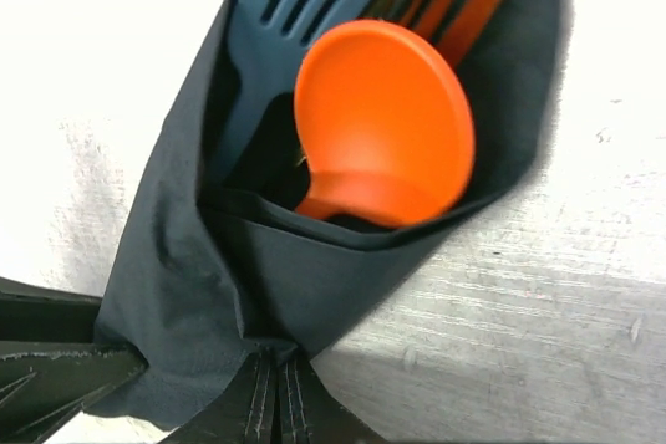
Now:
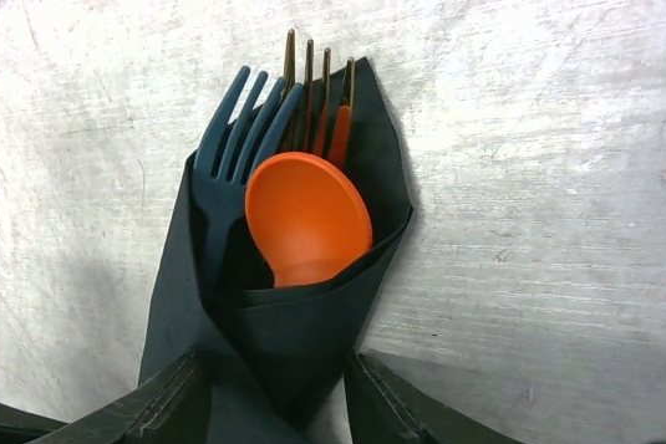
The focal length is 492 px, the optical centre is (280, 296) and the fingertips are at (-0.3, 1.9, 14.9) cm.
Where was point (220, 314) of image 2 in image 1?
[223, 219]
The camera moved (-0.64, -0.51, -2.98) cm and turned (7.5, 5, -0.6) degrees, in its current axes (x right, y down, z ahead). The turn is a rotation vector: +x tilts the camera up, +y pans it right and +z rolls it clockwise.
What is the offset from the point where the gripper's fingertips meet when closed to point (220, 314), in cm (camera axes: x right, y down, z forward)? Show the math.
Same point in image 1: (223, 219)
Lens distortion: small
With the camera's turn undone = (223, 219) rotated by (-7.5, -5, 0.6) degrees = (180, 283)
Shift in x = 180 - 220 = -40 px
Pixels from centre = 180 - 280 = -100 px
Depth = (focal length · move right - pixels from centre · move ahead) / shift = (492 · (-0.64) - (-100) · (-2.98)) / (-40) = (-314.88 - 298) / (-40) = -612.88 / (-40) = 15.3 cm
Right of the camera = (x - centre x) · depth / focal length = (220 - 280) · 15.3 / 492 = -1.9 cm
Down from the camera = (y - centre y) · depth / focal length = (314 - 296) · 15.3 / 492 = 0.6 cm
Offset = (right, down, depth) - fingertips = (-1.9, 0.6, 15.3) - (-0.3, 1.9, 14.9) = (-1.6, -1.3, 0.4) cm
Between the fingers? maybe
